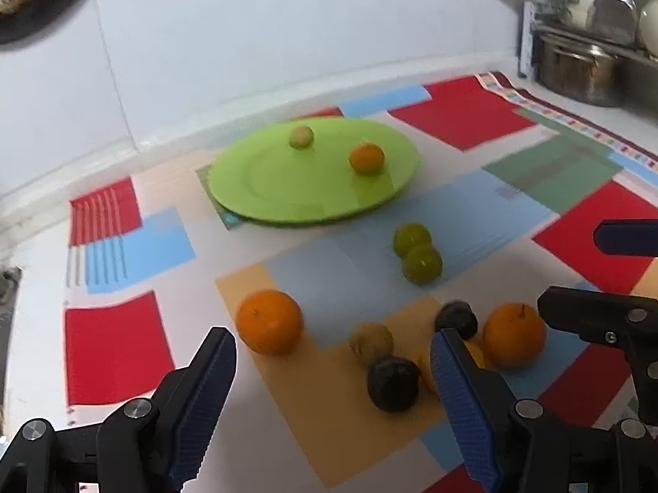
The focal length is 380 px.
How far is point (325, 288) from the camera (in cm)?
27.3
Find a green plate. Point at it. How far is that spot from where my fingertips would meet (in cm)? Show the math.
Where the fingertips would meet: pixel (332, 336), depth ≈ 13.1 cm
Green plate: pixel (260, 179), depth ≈ 39.4 cm
Ahead = object depth - fingertip depth = 39.4 - 13.1 = 26.3 cm
Right of the fingertips ≈ -7.7 cm
Down from the fingertips ≈ -9.7 cm
Straight-line distance = √(ahead² + right² + down²) = √(26.3² + (-7.7)² + (-9.7)²) = 29.1 cm
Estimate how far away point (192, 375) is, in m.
0.089
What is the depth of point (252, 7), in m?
0.394
